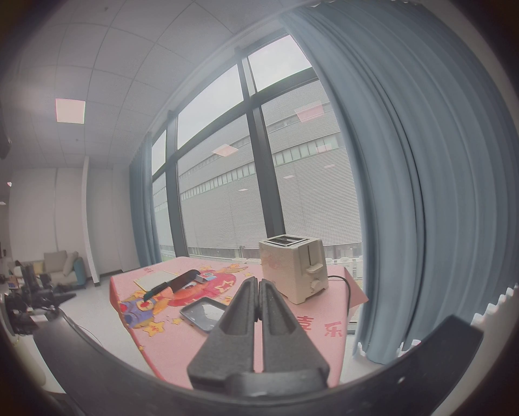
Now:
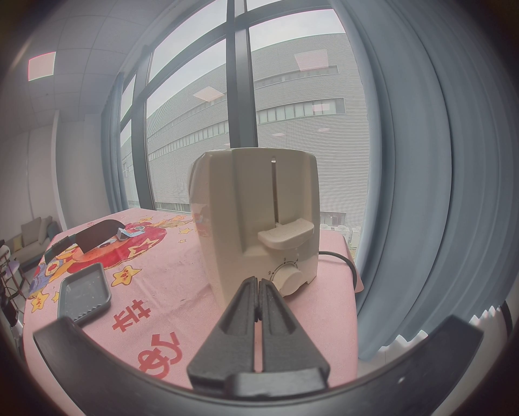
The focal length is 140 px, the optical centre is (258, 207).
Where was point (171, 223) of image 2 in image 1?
[232, 269]
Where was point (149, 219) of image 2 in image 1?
[209, 267]
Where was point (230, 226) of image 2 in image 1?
[298, 268]
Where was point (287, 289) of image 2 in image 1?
[317, 288]
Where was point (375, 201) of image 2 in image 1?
[366, 240]
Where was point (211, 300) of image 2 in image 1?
[286, 300]
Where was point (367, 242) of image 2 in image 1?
[367, 267]
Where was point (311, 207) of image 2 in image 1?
[321, 258]
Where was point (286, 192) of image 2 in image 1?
[313, 255]
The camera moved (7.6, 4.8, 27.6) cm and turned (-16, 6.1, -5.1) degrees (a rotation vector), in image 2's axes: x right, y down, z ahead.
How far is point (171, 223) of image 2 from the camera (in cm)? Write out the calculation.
In image 1: (232, 269)
Lens distortion: too large to triangulate
Depth by eye ≈ 44.9 cm
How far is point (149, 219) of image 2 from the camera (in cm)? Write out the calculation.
In image 1: (209, 267)
Lens distortion: too large to triangulate
Depth by eye ≈ 50.4 cm
